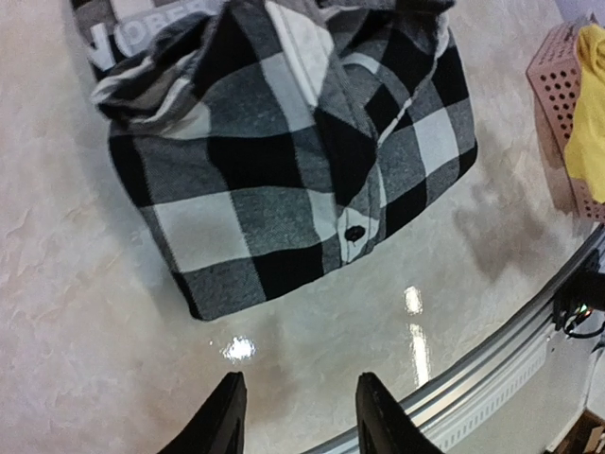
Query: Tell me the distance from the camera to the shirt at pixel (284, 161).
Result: 0.154 meters
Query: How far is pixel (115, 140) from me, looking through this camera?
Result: 0.147 meters
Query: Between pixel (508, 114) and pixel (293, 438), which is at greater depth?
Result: pixel (508, 114)
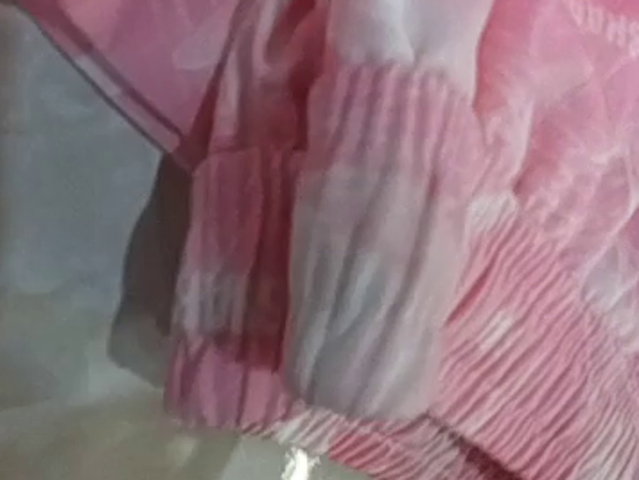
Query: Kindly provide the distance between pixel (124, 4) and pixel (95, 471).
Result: 0.096 meters
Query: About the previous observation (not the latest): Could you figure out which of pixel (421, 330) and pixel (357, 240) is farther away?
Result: pixel (421, 330)
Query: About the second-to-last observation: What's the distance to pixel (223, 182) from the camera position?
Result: 0.159 meters
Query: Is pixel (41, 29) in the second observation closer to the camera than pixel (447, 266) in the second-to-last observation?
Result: yep
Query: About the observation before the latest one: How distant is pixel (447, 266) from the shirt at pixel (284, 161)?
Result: 0.204 meters
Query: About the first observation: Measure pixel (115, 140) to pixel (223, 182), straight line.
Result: 0.064 meters
